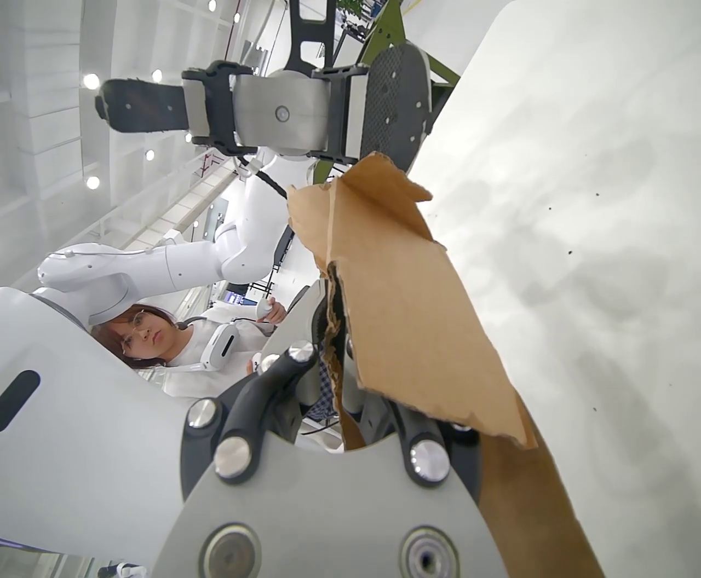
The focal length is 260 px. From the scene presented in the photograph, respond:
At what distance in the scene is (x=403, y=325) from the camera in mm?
86

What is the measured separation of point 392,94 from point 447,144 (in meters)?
0.398

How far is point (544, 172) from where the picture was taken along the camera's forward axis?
0.253 meters

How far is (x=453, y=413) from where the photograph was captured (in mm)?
69

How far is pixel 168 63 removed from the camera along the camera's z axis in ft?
13.376

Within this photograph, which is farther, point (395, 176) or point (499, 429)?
point (395, 176)

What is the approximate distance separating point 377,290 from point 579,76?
1.141 feet

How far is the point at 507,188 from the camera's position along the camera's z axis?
29.3 cm

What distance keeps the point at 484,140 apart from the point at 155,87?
0.391m

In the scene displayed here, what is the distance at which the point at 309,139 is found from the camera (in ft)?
0.523

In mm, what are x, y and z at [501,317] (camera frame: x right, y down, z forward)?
(161, 41, 254)

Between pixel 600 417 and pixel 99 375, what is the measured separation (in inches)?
20.15

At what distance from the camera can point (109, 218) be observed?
4189 mm

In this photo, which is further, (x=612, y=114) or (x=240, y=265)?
(x=240, y=265)

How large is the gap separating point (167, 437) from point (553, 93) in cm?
63.6

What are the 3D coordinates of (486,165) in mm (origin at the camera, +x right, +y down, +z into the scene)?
(195, -148, 338)

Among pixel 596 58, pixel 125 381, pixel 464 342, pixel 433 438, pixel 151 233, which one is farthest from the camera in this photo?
pixel 151 233

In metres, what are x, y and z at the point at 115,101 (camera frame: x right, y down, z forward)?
(-0.094, -0.073, 0.100)

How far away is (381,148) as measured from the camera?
0.128m

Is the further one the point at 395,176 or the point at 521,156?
the point at 521,156

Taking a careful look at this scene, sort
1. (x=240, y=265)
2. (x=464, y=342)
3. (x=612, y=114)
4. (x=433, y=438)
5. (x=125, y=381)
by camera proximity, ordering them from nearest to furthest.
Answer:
(x=433, y=438) → (x=464, y=342) → (x=612, y=114) → (x=125, y=381) → (x=240, y=265)

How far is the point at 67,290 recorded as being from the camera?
1.250 ft

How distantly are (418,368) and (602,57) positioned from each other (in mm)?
364
